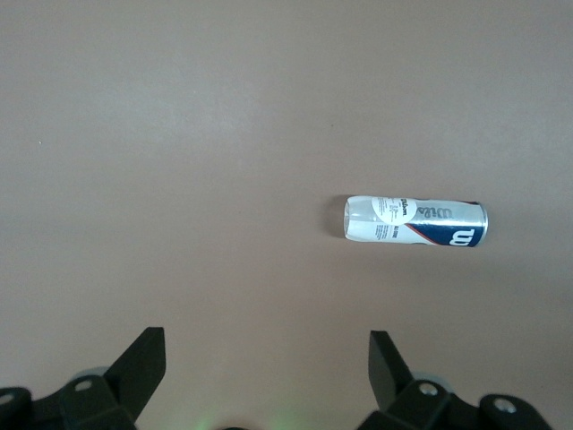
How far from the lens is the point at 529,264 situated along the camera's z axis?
2.011ft

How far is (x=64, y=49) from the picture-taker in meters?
0.57

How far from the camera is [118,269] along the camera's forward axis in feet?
2.09

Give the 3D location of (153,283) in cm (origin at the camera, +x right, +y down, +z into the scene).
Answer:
(-25.1, 12.0, 64.1)

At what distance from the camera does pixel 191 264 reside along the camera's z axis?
2.072ft

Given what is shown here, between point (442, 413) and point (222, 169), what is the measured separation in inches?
21.40

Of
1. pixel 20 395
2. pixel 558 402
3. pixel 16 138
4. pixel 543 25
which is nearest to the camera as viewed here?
pixel 20 395

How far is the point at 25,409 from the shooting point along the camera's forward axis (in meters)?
0.10

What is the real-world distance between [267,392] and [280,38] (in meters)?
0.64

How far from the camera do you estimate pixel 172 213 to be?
24.18 inches

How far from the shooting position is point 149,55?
564 mm

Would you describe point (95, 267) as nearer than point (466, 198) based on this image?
No

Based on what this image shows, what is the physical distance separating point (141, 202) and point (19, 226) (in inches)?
9.22

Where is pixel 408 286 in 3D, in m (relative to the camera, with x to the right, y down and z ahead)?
(0.216, 0.122, 0.627)

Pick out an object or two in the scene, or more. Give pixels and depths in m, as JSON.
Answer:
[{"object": "Wilson ball can", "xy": [416, 221], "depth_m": 0.531}]

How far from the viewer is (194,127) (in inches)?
23.02

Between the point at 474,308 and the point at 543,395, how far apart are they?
0.748 ft
